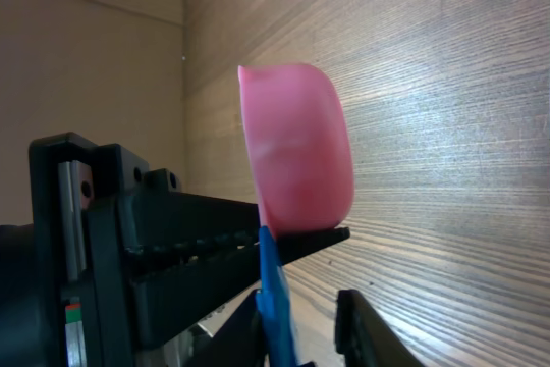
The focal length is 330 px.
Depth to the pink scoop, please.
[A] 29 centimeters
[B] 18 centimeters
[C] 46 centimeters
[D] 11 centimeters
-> D
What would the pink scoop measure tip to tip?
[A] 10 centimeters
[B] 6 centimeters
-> B
